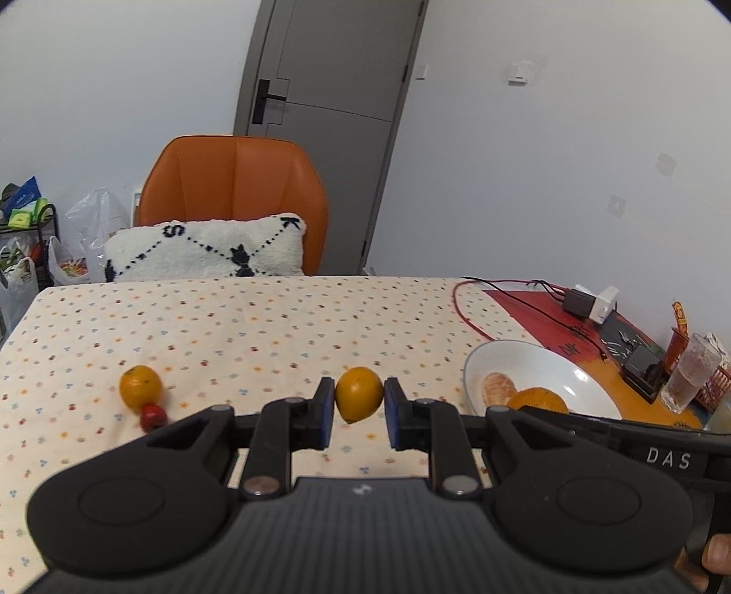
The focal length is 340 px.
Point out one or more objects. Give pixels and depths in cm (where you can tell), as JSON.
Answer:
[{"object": "glass", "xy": [686, 379]}, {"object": "yellow-orange citrus fruit", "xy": [358, 394], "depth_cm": 13.9}, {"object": "orange chair", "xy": [234, 183], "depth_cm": 79.4}, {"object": "red mat", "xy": [526, 315], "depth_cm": 55.1}, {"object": "white cushion", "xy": [205, 250], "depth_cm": 67.4}, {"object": "small red fruit", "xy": [154, 418], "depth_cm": 21.0}]

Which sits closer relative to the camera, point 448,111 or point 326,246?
point 448,111

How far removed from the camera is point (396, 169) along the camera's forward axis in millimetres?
1798

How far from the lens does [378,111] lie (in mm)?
1672

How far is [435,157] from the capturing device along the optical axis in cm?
147.7

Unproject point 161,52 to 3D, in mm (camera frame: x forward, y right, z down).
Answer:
(1070, -965, -1218)

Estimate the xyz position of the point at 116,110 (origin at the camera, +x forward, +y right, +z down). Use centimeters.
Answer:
(112.9, -120.1, -95.7)

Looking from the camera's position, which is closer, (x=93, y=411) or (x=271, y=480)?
(x=271, y=480)

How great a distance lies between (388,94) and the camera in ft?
5.351

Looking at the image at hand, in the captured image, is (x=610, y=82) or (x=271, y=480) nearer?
(x=271, y=480)

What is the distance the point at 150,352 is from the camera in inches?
11.49

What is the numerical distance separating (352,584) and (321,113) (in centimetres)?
186.9

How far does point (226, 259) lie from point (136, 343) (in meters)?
0.446

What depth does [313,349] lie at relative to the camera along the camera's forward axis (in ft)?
1.177

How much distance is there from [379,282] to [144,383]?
387 mm

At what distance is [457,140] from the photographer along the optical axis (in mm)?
1324

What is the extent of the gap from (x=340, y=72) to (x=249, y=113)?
1.705ft

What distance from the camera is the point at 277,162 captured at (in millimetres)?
810
